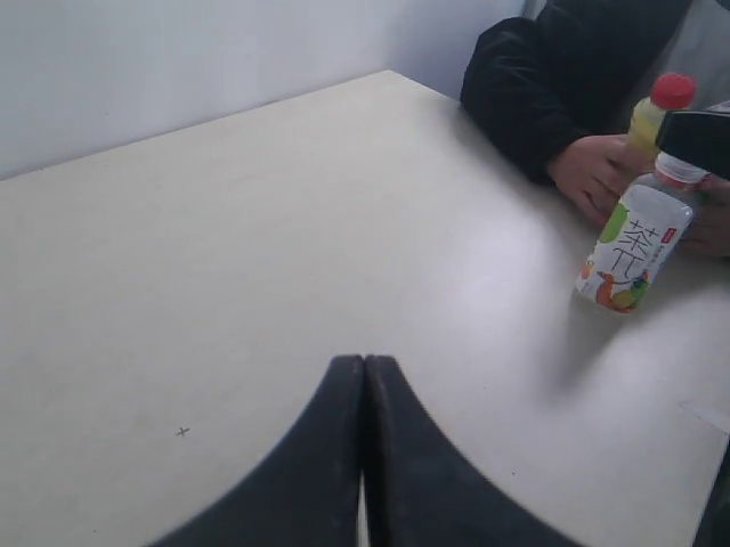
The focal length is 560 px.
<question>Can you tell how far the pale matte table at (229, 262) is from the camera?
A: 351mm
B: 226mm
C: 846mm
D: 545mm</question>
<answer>D: 545mm</answer>
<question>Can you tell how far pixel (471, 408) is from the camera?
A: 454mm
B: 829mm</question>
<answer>A: 454mm</answer>
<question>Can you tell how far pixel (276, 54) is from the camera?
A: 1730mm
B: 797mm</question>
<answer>B: 797mm</answer>
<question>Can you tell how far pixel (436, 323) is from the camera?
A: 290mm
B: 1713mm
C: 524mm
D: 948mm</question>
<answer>C: 524mm</answer>
